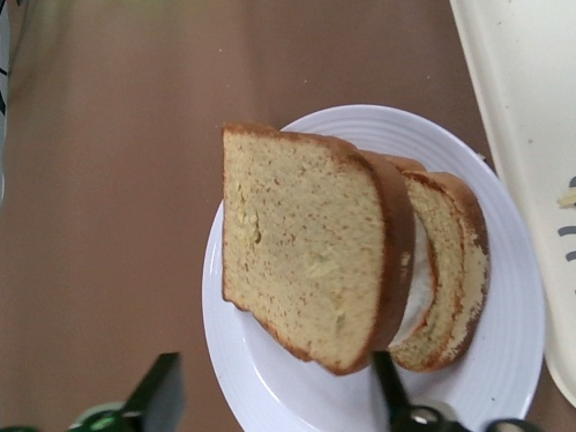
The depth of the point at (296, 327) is 0.23 m.
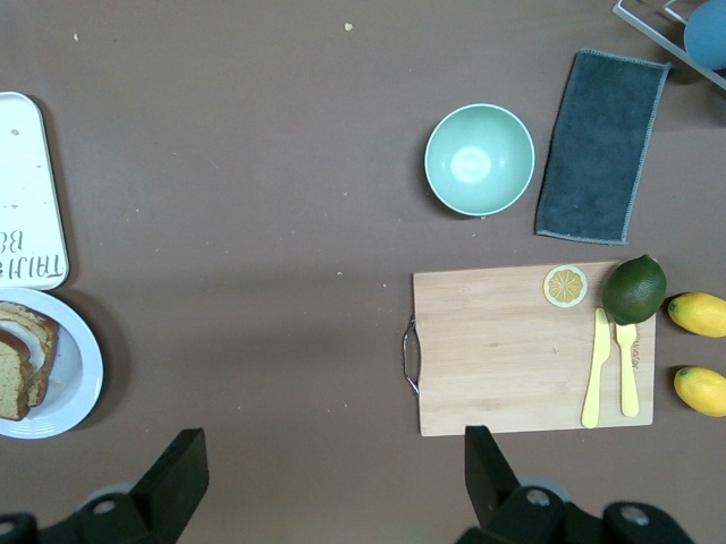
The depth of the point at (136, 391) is 0.64 m.
